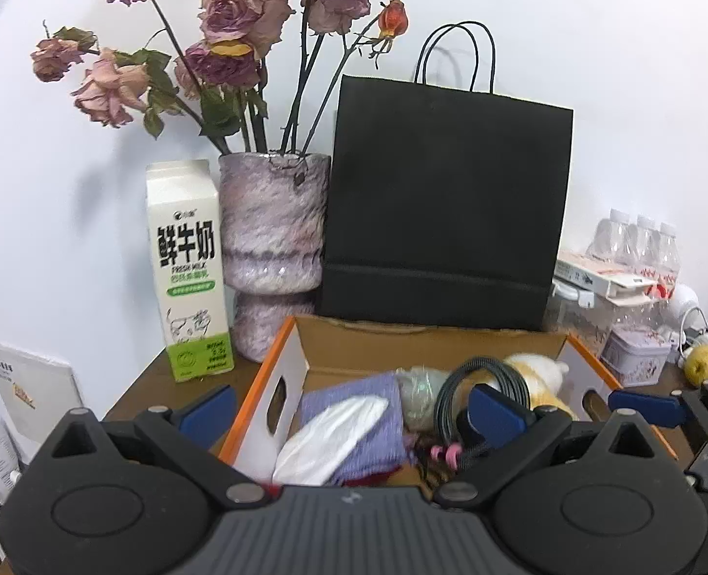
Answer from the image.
Find the distance between the spot at (x=578, y=287) and the camera. (in inches) Round it.
15 inches.

Which one is farther, camera-wise: the spot at (x=359, y=133) or the spot at (x=325, y=451)?
The spot at (x=359, y=133).

Can you tell how far the spot at (x=365, y=67) is from the camera (inches)? Round it.
16 inches.

Which one is closer up, the spot at (x=181, y=364) or the spot at (x=237, y=490)?
The spot at (x=237, y=490).

From this vantage point, how far off is the spot at (x=304, y=258) (inches)? Round it.
15 inches.

Estimate the true distance between the spot at (x=578, y=287) and the spot at (x=365, y=67). (in inches) Round it.
15 inches.

Give me the direct distance from the spot at (x=237, y=490) to the spot at (x=304, y=258). (in inches) Round it.
13 inches.

